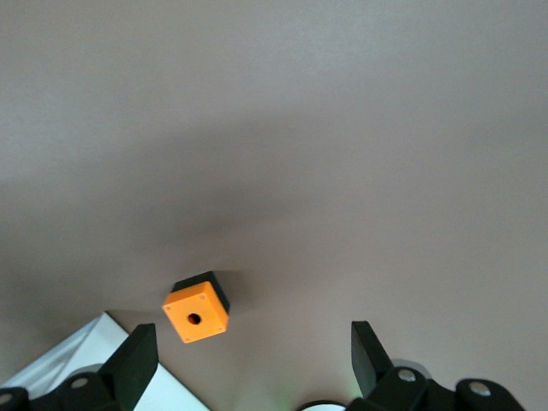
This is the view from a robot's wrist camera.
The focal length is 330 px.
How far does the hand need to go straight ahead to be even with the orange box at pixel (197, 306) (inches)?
Estimated 12.7 inches.

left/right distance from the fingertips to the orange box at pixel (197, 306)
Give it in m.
Close to 0.105 meters left.

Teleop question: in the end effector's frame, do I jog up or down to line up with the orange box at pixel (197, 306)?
It's down in the gripper's frame.

